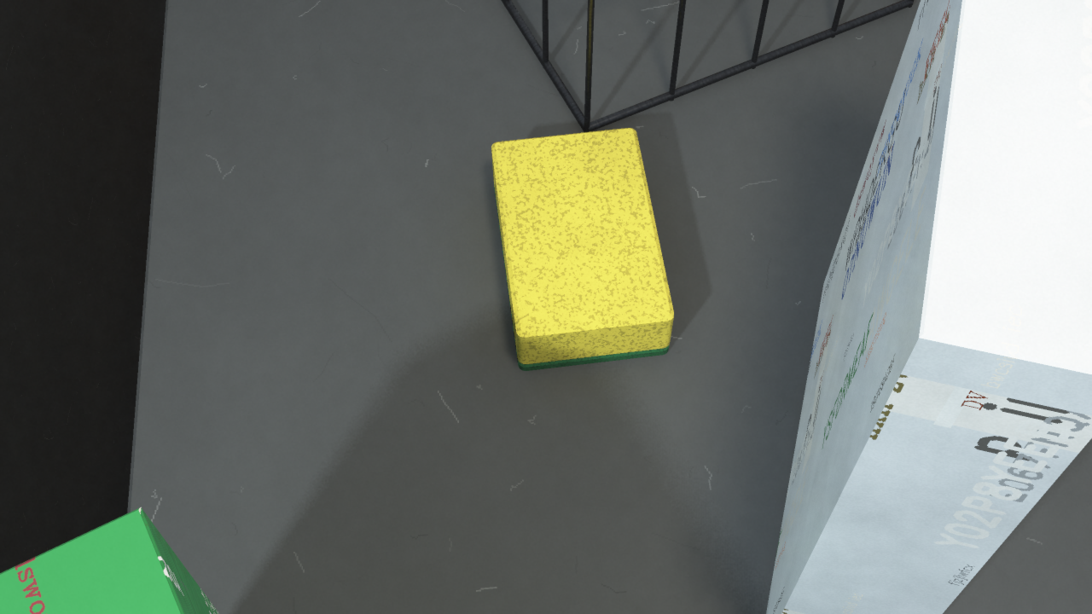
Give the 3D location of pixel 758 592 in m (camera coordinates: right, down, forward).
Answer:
(0.093, 0.126, 0.576)

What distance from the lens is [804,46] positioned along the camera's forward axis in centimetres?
73.0

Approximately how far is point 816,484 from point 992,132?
0.577 feet

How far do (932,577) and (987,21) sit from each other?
0.184 m

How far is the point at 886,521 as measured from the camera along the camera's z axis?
0.405 meters

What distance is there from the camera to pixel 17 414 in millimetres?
884

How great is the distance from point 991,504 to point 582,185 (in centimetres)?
31.0

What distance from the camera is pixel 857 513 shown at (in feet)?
1.332

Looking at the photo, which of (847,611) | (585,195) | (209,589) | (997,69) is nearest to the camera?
(997,69)

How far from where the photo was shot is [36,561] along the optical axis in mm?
370

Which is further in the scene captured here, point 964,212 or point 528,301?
point 528,301

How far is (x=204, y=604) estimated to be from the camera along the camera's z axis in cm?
43.0

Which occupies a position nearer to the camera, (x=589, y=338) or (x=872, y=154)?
(x=872, y=154)

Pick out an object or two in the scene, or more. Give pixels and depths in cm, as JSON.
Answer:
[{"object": "sponge", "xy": [580, 250], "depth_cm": 62.3}]

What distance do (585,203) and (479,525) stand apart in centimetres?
16.4

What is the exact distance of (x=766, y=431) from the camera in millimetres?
615

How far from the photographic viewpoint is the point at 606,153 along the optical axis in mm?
652

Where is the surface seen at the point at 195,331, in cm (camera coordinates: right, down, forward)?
(-17.2, 1.2, 64.4)
